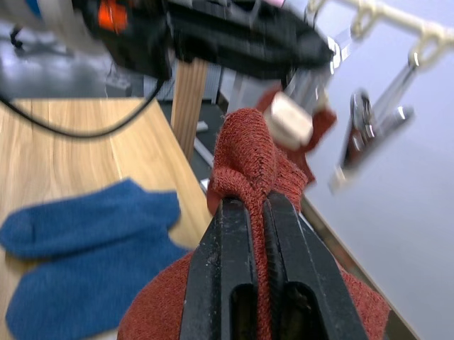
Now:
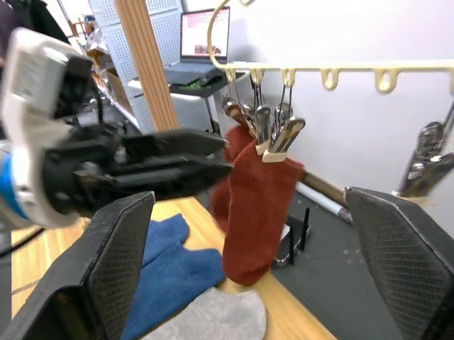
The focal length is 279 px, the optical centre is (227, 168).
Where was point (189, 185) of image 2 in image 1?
moved
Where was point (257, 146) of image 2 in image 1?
moved
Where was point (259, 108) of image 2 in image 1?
moved
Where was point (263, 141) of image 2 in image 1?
moved
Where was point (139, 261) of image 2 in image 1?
on the gripper
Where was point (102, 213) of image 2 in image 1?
on the gripper
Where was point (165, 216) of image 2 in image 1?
[157, 194]
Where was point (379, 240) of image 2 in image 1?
on the gripper
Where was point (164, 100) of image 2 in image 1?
hidden
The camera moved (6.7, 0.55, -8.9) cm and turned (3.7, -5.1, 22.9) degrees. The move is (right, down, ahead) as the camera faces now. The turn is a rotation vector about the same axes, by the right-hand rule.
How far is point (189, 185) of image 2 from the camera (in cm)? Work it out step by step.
Match in image 1: it moved, so can't triangulate
Depth by eye ~ 16.5 cm
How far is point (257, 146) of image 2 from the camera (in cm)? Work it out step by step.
Match in image 1: it moved, so can't triangulate
Depth by eye ~ 23.7 cm
